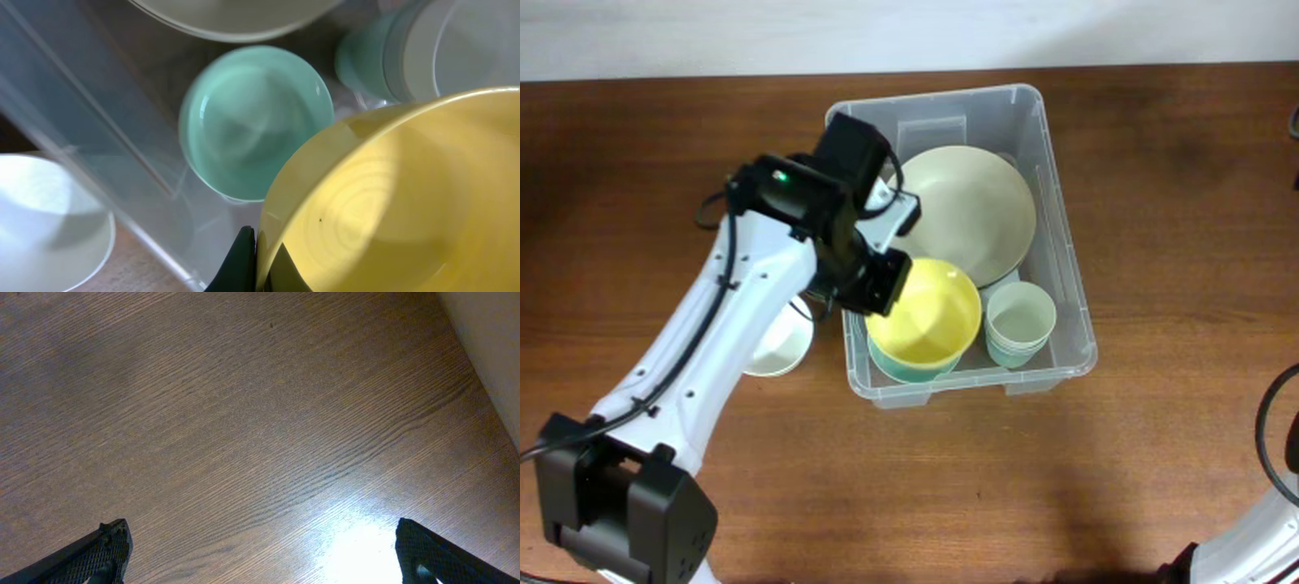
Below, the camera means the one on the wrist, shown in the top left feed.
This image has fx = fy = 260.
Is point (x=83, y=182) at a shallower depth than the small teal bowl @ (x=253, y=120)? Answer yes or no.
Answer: no
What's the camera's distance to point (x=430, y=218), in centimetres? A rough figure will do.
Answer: Its depth is about 13 cm.
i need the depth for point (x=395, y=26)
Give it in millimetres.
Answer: Estimated at 165 mm.
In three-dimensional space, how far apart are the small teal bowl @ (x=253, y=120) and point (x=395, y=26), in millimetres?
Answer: Roughly 112 mm in a straight line.
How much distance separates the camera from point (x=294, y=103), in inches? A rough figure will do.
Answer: That's 8 in.
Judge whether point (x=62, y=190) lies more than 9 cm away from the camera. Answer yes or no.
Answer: yes
